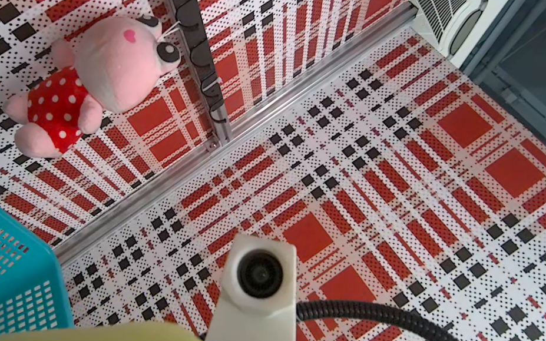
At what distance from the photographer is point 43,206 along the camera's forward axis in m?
0.666

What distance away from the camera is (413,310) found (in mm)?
770

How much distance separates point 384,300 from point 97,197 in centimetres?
56.3

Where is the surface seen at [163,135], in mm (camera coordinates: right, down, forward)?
(-212, -62, 732)

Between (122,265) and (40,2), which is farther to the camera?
(122,265)

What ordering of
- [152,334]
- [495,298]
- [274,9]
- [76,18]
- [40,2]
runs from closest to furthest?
[152,334]
[40,2]
[76,18]
[274,9]
[495,298]

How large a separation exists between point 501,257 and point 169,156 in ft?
2.016

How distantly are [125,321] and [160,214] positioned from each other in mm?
216

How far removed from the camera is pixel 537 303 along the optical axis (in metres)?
0.775

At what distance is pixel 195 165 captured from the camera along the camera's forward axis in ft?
2.782

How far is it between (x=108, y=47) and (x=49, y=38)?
10.1 centimetres

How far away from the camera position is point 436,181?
2.762 ft

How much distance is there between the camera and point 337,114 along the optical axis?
0.900 m

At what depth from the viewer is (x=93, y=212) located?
2.564 ft

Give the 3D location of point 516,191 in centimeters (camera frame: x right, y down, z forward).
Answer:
(41.5, 3.1, 83.3)

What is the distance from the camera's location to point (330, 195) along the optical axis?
843 mm

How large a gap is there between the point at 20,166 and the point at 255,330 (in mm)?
540

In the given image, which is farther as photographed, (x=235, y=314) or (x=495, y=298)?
(x=495, y=298)

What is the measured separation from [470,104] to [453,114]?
37mm

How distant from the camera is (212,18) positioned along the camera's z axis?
1.853ft

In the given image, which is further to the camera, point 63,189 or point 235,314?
point 63,189

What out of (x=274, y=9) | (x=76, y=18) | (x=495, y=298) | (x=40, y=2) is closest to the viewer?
(x=40, y=2)

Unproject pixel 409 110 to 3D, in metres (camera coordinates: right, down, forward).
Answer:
(0.263, -0.117, 0.895)
